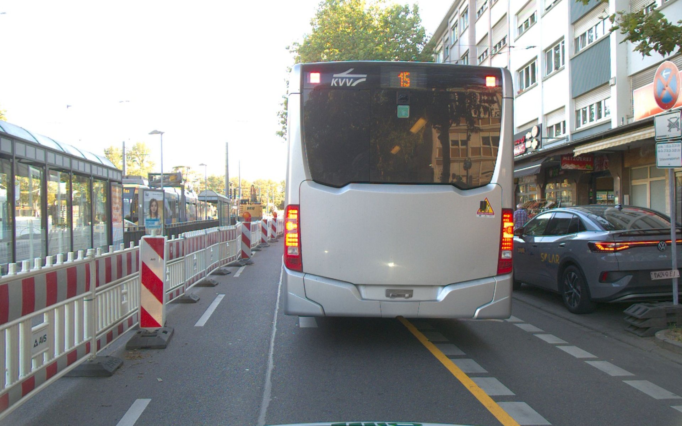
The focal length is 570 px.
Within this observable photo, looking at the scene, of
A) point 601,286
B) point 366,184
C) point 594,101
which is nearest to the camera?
point 366,184

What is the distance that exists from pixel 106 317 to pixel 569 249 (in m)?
6.82

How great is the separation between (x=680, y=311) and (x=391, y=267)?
157 inches

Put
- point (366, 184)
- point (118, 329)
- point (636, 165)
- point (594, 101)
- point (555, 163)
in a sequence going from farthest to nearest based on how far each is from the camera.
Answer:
1. point (555, 163)
2. point (594, 101)
3. point (636, 165)
4. point (118, 329)
5. point (366, 184)

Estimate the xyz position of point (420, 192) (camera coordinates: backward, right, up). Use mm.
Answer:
(-6090, 782, 172)

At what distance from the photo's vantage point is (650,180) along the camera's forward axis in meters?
18.2

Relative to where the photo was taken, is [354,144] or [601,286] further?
[601,286]

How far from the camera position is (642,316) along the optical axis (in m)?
7.28

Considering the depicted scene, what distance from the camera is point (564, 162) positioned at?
2034 centimetres

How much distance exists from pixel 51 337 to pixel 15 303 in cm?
69

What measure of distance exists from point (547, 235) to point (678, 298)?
2.76m

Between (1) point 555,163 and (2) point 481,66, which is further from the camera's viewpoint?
(1) point 555,163

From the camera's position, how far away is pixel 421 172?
6113mm

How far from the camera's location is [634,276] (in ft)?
26.5

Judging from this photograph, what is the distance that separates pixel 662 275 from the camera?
26.4 feet

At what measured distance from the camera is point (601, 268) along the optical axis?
27.1 feet

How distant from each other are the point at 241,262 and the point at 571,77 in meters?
15.0

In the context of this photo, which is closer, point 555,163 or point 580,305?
point 580,305

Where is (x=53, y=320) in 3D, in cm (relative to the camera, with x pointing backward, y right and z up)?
(-452, -231, -83)

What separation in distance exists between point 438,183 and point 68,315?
374 cm

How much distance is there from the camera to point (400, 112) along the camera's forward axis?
237 inches

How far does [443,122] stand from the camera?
240 inches

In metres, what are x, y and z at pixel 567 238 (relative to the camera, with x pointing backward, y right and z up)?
(-9.15, 3.53, -0.43)
